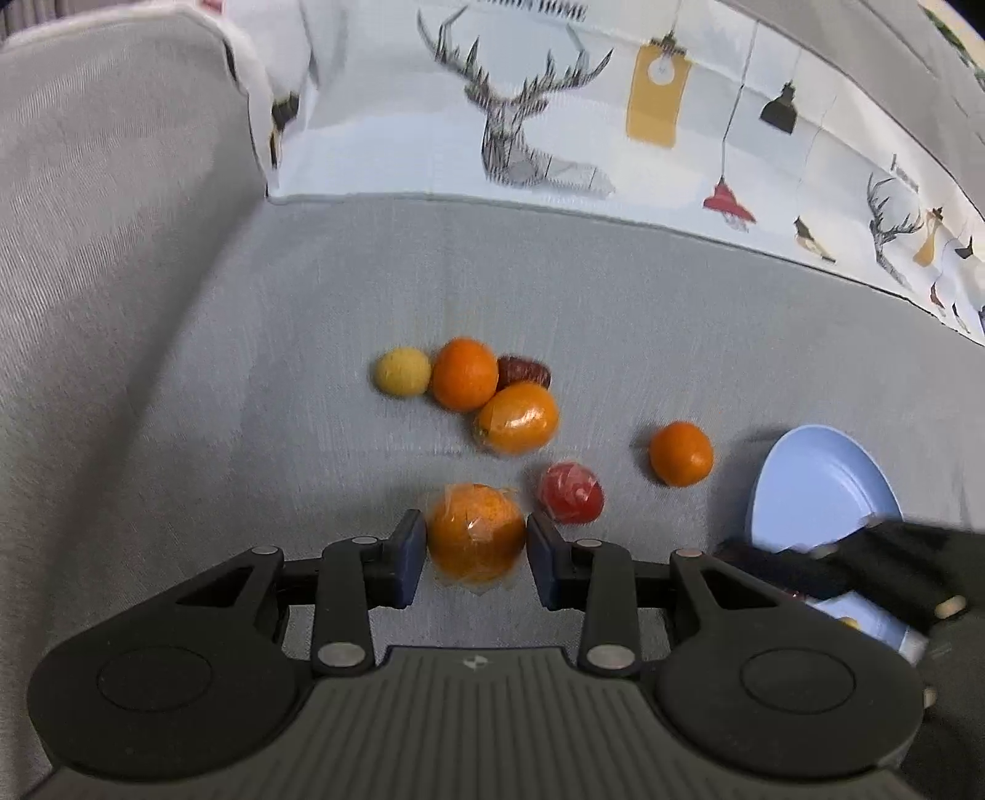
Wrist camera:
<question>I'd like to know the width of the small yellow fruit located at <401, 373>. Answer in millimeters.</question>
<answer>30 millimeters</answer>
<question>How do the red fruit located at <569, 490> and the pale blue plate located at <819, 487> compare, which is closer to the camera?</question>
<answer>the red fruit</answer>
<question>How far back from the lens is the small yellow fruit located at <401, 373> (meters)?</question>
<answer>0.234 meters</answer>
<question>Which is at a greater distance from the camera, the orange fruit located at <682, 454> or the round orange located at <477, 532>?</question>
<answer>the orange fruit</answer>
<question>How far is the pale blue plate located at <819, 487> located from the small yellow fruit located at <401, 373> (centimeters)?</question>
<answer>30.6 centimeters</answer>
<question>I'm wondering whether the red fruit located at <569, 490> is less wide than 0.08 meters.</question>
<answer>yes</answer>
